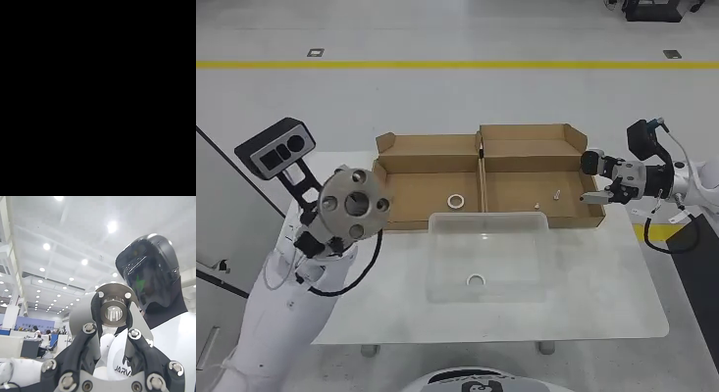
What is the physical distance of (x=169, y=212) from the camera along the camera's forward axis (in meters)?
3.913

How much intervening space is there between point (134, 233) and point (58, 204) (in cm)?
294.5

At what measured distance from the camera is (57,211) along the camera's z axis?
178.64 inches

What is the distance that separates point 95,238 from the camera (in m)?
5.228

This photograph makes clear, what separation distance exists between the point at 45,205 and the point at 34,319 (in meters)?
6.130

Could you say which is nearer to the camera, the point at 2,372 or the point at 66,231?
the point at 2,372

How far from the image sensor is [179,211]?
3802 millimetres

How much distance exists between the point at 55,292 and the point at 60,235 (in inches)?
166.17

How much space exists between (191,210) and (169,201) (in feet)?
2.845

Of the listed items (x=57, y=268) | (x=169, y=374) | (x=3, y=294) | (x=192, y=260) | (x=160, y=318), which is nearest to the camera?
(x=169, y=374)

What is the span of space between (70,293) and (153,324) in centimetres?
863.8

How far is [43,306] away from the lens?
27.893 ft

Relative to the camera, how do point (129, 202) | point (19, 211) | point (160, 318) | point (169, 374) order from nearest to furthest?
point (169, 374), point (160, 318), point (129, 202), point (19, 211)

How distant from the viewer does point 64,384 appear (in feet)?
0.185

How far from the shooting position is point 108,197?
394.7cm

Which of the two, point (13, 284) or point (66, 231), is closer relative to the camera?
point (66, 231)

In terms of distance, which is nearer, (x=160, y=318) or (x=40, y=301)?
(x=160, y=318)

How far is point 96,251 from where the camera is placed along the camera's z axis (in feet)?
19.001

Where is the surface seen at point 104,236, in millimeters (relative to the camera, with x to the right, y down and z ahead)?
(268, -2397, 5108)

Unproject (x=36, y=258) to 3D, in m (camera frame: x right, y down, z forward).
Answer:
(-3.267, -1.872, 6.700)

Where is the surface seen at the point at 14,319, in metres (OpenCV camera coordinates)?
(-4.879, 1.454, 7.054)

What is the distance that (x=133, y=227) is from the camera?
181.08 inches

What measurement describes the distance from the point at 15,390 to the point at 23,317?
8.420m
